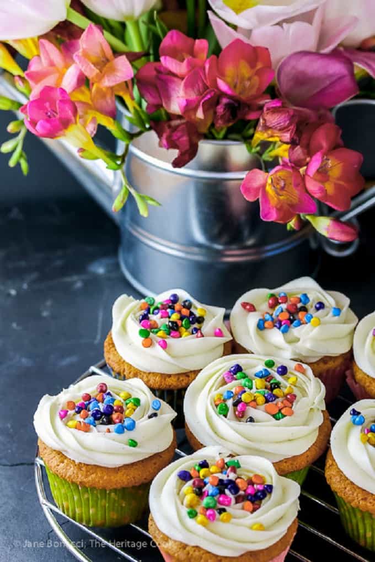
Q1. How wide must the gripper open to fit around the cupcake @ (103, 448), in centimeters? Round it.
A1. 7 centimeters.

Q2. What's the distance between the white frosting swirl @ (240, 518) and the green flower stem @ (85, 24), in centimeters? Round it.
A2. 27 centimeters.

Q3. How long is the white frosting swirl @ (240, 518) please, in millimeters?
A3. 71 millimeters.

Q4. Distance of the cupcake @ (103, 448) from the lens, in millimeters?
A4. 632 millimeters.

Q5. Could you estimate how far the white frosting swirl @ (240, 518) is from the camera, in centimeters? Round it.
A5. 60 centimeters.

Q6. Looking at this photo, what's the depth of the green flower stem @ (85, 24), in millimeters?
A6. 674 millimeters.

